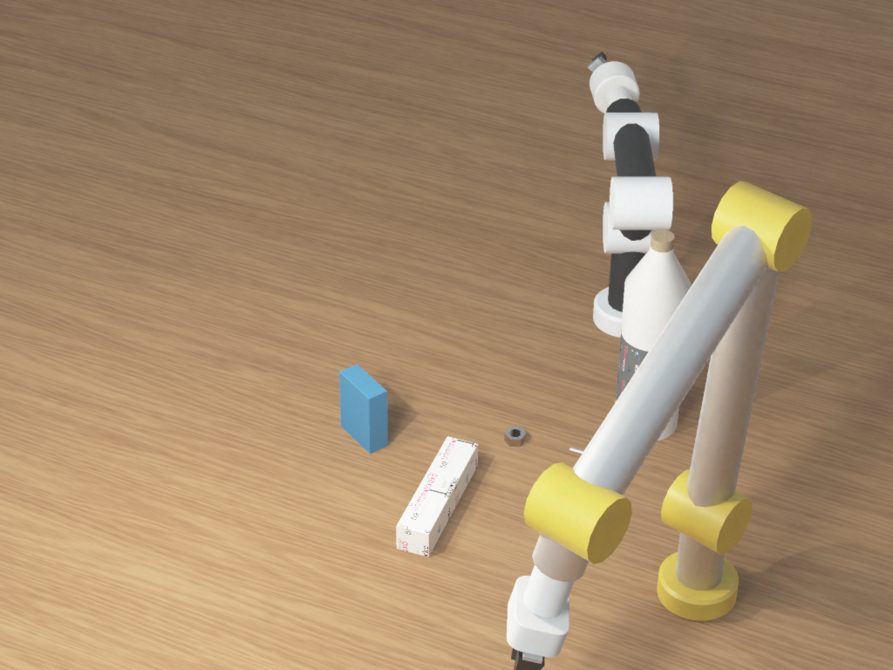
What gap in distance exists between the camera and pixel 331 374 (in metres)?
2.776

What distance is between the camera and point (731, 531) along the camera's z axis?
7.616 feet

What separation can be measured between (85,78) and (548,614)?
176.6cm

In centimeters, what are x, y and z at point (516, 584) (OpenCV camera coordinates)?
(7.5, 26.6, 207.5)

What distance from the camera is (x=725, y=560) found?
2.428m

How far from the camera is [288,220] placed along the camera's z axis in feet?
10.147

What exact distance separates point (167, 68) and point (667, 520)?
1541 mm

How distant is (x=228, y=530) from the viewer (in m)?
2.513

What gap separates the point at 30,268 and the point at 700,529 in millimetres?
1203

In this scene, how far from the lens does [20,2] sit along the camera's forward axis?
3.678 m

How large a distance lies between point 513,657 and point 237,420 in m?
0.709

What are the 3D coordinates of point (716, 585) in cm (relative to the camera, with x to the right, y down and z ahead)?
(33.3, 30.9, 239.0)

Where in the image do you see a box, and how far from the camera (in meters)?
(437, 496), 2.509 meters

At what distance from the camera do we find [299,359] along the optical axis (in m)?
2.803

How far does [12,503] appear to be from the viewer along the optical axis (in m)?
2.550

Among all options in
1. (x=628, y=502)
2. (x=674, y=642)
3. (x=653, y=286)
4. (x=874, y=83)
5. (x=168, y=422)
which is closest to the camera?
(x=628, y=502)

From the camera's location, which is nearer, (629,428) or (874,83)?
(629,428)

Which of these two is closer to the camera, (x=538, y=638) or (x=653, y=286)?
(x=538, y=638)
